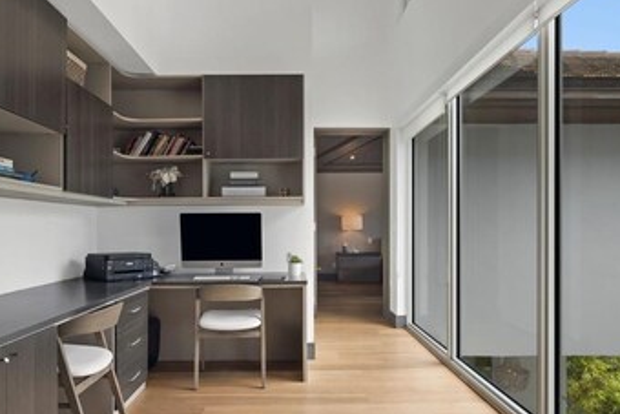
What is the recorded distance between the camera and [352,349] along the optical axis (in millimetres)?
5455

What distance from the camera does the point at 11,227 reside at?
3.08 metres

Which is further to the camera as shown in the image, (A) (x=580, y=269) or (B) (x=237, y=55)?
(B) (x=237, y=55)

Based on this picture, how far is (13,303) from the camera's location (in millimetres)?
2674

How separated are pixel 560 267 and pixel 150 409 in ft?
8.92

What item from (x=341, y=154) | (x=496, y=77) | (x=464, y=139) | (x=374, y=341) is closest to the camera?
(x=496, y=77)

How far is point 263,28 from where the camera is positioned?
15.7 ft

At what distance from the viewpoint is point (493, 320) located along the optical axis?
3983mm

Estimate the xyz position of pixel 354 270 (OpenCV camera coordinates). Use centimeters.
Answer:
(91, 133, 1112)

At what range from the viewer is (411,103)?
18.8ft

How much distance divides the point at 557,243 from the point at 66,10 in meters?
3.10

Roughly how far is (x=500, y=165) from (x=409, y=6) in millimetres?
2656

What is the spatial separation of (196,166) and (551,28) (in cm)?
293

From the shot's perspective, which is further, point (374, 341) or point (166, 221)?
point (374, 341)

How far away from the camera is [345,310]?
7.89 metres

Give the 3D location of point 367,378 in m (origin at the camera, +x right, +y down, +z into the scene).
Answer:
(0.47, 1.42, 4.41)

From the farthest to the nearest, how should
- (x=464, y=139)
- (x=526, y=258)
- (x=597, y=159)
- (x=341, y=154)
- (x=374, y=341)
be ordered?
1. (x=341, y=154)
2. (x=374, y=341)
3. (x=464, y=139)
4. (x=526, y=258)
5. (x=597, y=159)

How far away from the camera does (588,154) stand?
8.97 ft

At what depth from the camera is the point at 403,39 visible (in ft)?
19.8

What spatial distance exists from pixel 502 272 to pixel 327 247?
29.3 feet

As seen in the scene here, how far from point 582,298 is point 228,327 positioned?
92.9 inches

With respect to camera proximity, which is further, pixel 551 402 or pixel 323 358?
pixel 323 358

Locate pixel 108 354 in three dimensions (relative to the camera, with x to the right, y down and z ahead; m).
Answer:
(-1.10, 0.81, 2.87)
